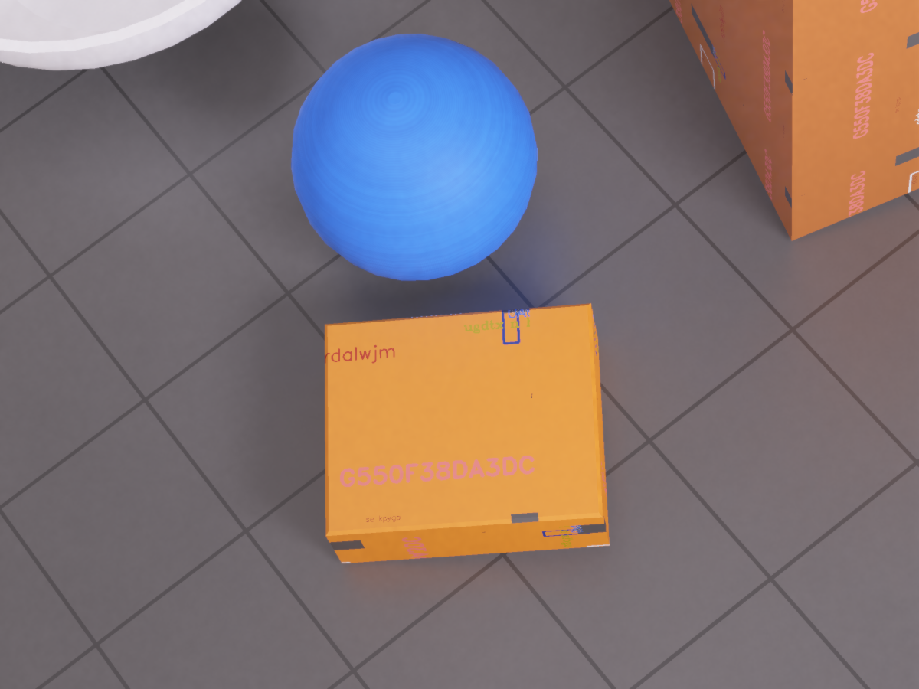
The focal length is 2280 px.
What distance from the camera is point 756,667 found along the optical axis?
499 mm

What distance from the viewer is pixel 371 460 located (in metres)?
0.51

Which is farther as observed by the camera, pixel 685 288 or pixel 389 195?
pixel 685 288

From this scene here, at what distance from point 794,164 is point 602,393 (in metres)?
0.07

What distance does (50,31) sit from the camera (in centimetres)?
57.9

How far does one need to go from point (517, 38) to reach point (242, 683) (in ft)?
0.57

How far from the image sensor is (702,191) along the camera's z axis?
545mm

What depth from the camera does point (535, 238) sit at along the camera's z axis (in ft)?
1.79

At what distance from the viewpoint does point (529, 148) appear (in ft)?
1.69

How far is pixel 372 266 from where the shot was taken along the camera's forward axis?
0.52 meters

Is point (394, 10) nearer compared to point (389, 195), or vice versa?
point (389, 195)

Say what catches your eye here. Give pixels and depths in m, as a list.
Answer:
- ball (413, 157): 0.498 m

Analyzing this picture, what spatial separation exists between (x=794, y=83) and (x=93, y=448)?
188mm

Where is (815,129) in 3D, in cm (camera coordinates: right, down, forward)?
(7.7, -4.6, 49.0)

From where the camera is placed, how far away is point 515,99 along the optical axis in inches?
20.31

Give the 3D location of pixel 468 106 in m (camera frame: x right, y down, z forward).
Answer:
(0.002, -0.053, 0.503)

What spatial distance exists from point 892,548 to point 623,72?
0.14 m

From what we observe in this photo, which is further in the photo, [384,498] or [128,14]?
[128,14]
